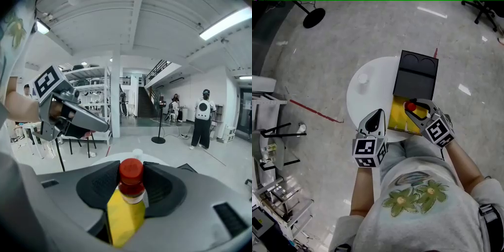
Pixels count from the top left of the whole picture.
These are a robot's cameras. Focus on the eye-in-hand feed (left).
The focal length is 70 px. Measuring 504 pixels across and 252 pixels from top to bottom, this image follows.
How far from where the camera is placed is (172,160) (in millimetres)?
1254

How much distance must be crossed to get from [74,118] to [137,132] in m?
2.44

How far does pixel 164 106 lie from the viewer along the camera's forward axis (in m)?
1.68

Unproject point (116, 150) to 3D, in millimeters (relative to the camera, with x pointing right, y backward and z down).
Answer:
(-231, -1719, 578)

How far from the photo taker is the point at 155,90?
19.389 feet

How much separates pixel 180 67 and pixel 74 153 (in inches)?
175.45

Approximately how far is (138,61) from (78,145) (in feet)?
24.35

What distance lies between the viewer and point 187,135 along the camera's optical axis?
232.7 cm

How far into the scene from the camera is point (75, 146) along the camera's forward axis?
1.78 meters

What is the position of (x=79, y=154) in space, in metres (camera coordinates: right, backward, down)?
(-1.063, -1.506, 0.644)

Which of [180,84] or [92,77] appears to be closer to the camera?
[92,77]

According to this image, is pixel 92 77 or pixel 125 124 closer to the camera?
pixel 92 77

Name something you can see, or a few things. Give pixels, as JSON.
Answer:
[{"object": "small red-capped bottle", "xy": [131, 173]}]

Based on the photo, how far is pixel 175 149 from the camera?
5.298 feet

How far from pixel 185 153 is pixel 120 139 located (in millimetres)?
1799

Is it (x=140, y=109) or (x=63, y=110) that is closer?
(x=63, y=110)

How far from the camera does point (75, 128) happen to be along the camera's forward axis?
16.7 centimetres

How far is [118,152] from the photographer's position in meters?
1.64
